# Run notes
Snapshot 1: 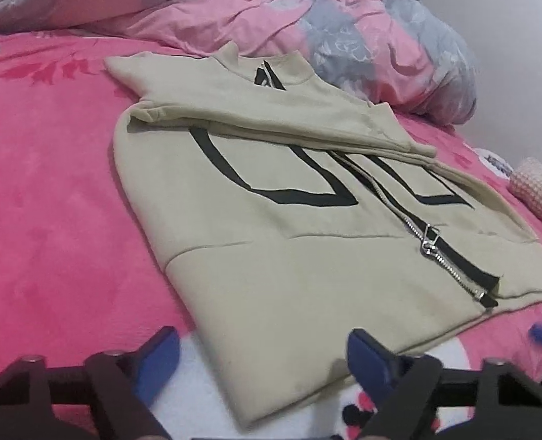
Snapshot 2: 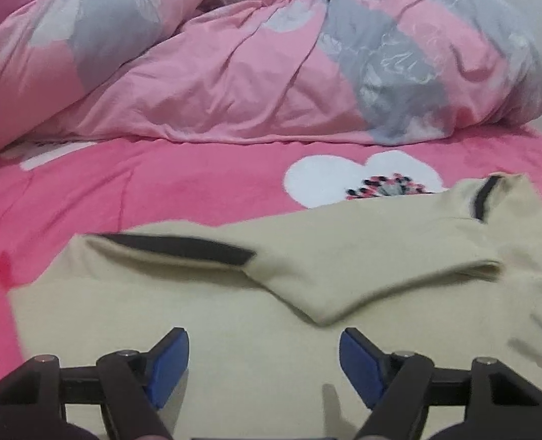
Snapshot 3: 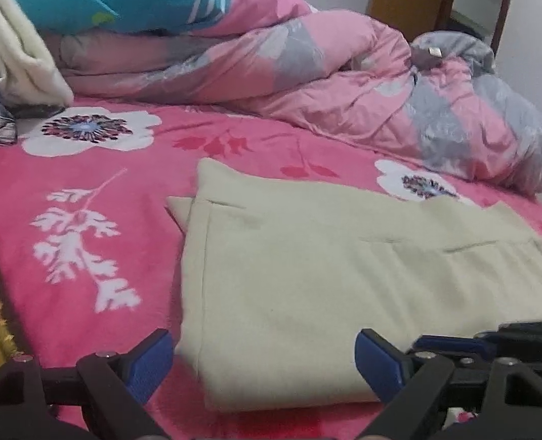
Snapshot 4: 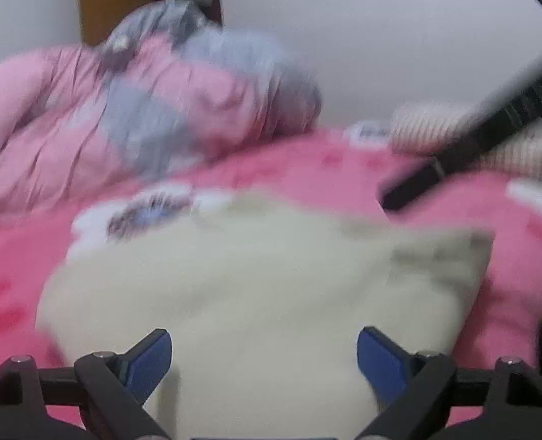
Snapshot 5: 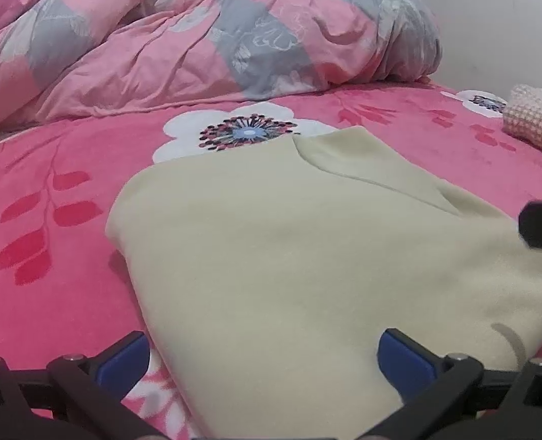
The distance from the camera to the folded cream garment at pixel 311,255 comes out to 18.6 centimeters.
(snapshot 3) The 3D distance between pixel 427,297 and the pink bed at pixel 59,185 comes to 35.0 centimeters.
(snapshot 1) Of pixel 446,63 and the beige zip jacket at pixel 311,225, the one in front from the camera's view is the beige zip jacket at pixel 311,225.
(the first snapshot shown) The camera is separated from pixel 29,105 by 29.4 centimeters.
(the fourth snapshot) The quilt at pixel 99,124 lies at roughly 65.8 centimeters from the camera.
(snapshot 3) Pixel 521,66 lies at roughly 177.7 centimeters from the camera.
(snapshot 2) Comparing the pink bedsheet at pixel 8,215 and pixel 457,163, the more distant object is pixel 457,163.
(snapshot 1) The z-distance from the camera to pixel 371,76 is 71.6 centimeters.
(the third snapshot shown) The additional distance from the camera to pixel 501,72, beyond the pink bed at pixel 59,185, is 160.8 centimeters.
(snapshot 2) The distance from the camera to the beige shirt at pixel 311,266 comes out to 23.6 centimeters.
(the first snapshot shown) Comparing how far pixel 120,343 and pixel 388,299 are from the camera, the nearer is pixel 120,343.
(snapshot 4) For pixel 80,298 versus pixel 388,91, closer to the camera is pixel 80,298.
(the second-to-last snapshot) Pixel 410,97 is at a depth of 153.1 centimeters.
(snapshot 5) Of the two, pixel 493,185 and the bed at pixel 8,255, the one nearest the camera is the bed at pixel 8,255.
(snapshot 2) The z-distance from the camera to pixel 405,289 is 23.9 centimeters.
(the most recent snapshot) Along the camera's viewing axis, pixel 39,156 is 43.7 centimeters out.
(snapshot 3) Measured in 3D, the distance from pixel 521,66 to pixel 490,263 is 217.1 centimeters.
